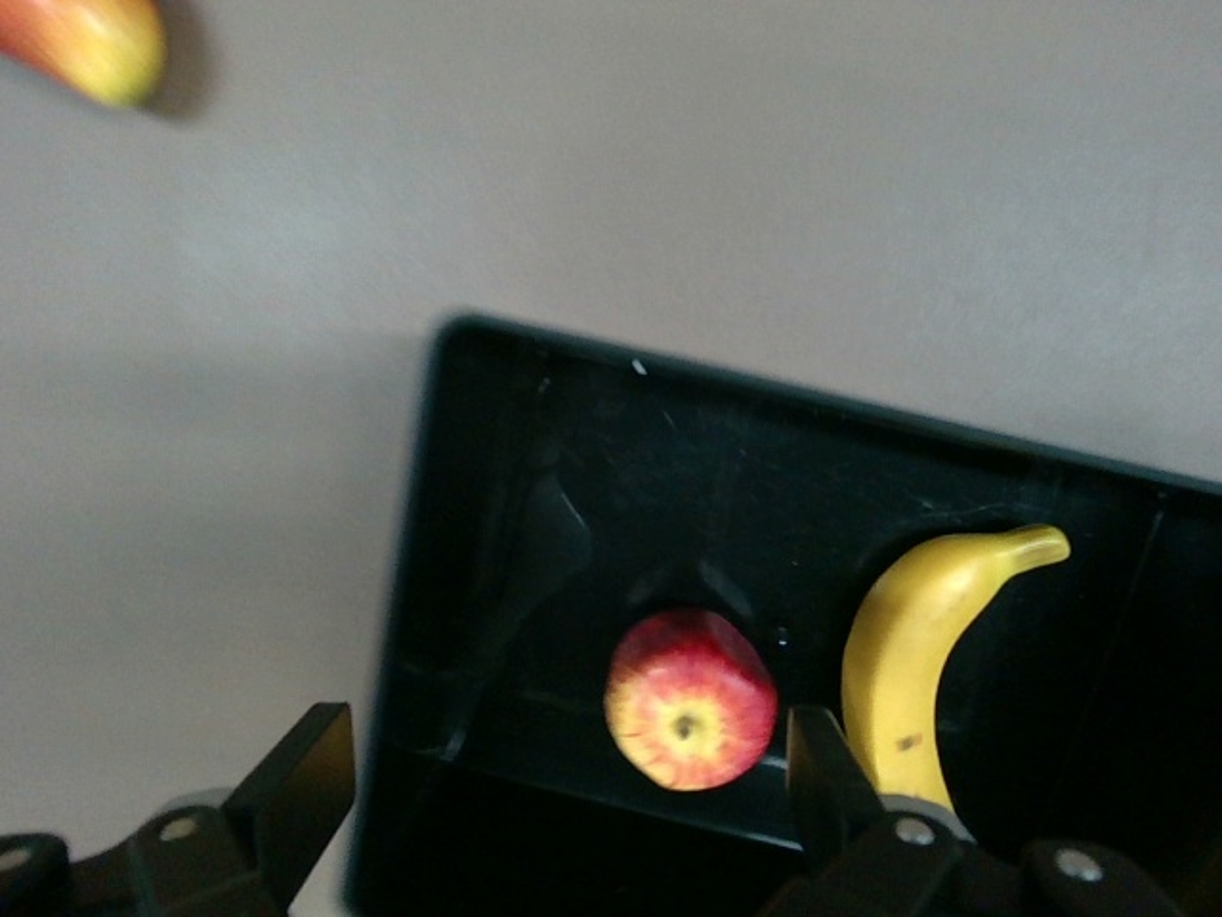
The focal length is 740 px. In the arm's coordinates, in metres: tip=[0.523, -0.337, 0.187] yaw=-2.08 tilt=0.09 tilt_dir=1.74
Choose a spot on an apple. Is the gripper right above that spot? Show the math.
Apple: pixel (692, 698)
Where the gripper would land: (624, 539)
Error right in the image ≈ 0.030 m
Error up in the image ≈ -0.049 m
Image right, in the arm's axes = (cos(yaw), sin(yaw)) = (cos(-2.08), sin(-2.08)) = (-0.487, -0.873)
Image up, in the arm's axes = (-sin(yaw), cos(yaw)) = (0.873, -0.487)
Move = error right × image right + error up × image up = 0.030 × (-0.487, -0.873) + (-0.049) × (0.873, -0.487) = (-0.057, -0.002) m
Target = tip + move = (0.523, -0.337) + (-0.057, -0.002) = (0.466, -0.339) m
Length of the move = √((-0.057)² + (-0.002)²) = 0.057 m
Lined up (within 0.02 m)? 0.057 ≥ 0.02, so no
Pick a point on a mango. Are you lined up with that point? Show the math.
Mango: pixel (77, 39)
Where the gripper would land: (624, 539)
Error right in the image ≈ -0.210 m
Error up in the image ≈ 0.214 m
Image right, in the arm's axes = (cos(yaw), sin(yaw)) = (cos(-2.08), sin(-2.08)) = (-0.487, -0.873)
Image up, in the arm's axes = (-sin(yaw), cos(yaw)) = (0.873, -0.487)
Move = error right × image right + error up × image up = -0.210 × (-0.487, -0.873) + 0.214 × (0.873, -0.487) = (0.289, 0.079) m
Target = tip + move = (0.523, -0.337) + (0.289, 0.079) = (0.812, -0.258) m
Length of the move = √(0.289² + 0.079²) = 0.300 m
Lined up (within 0.02 m)? 0.300 ≥ 0.02, so no
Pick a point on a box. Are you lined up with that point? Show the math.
Box: pixel (449, 574)
Where the gripper would land: (624, 539)
Error right in the image ≈ -0.072 m
Error up in the image ≈ -0.004 m
Image right, in the arm's axes = (cos(yaw), sin(yaw)) = (cos(-2.08), sin(-2.08)) = (-0.487, -0.873)
Image up, in the arm's axes = (-sin(yaw), cos(yaw)) = (0.873, -0.487)
Move = error right × image right + error up × image up = -0.072 × (-0.487, -0.873) + (-0.004) × (0.873, -0.487) = (0.032, 0.065) m
Target = tip + move = (0.523, -0.337) + (0.032, 0.065) = (0.555, -0.272) m
Length of the move = √(0.032² + 0.065²) = 0.072 m
Lined up (within 0.02 m)? 0.072 ≥ 0.02, so no
